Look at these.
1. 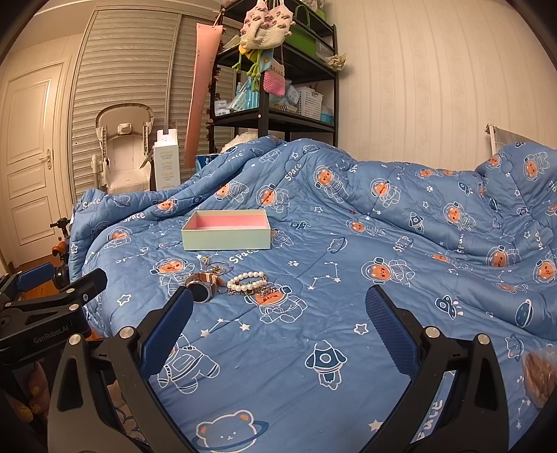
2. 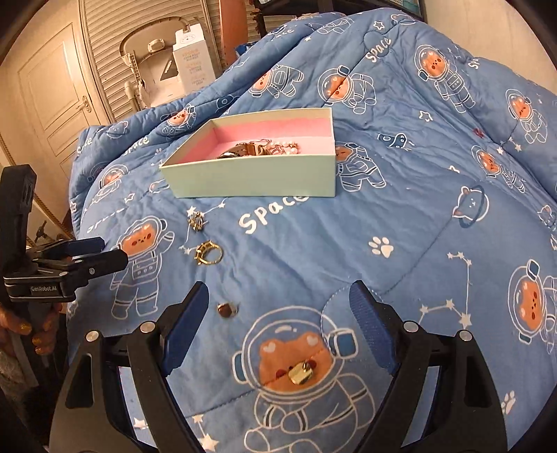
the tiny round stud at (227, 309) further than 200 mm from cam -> No.
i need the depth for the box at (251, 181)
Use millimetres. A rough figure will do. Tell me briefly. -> Roughly 213 mm from the viewpoint.
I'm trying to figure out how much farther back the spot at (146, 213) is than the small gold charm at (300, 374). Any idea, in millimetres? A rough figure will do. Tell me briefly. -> My estimate is 131 mm.
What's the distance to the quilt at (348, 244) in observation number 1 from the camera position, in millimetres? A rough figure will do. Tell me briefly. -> The camera is 472 mm from the quilt at (348, 244) in observation number 1.
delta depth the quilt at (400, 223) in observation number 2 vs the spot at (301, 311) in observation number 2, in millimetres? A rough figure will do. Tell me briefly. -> It's 34 mm farther away.
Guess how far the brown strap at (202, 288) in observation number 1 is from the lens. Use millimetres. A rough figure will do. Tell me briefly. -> 300 mm, roughly.
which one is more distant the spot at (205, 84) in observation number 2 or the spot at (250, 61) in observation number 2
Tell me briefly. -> I'd go with the spot at (205, 84) in observation number 2.
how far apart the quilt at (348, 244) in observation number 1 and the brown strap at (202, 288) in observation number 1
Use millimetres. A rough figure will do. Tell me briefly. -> It's about 329 mm.
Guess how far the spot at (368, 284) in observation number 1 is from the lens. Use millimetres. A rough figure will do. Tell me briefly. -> It's roughly 351 mm from the lens.
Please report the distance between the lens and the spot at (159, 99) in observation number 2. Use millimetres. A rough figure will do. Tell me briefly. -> Estimated at 1023 mm.
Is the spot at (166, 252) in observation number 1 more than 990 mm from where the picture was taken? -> No.
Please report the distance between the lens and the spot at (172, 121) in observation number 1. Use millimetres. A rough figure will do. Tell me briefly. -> It's about 1537 mm away.
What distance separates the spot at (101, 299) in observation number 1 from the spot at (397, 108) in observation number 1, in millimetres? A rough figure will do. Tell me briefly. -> The distance is about 1693 mm.
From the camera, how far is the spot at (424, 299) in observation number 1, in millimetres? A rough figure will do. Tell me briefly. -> 291 mm, roughly.
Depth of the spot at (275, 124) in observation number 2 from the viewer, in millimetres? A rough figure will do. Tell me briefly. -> Roughly 306 mm from the viewpoint.
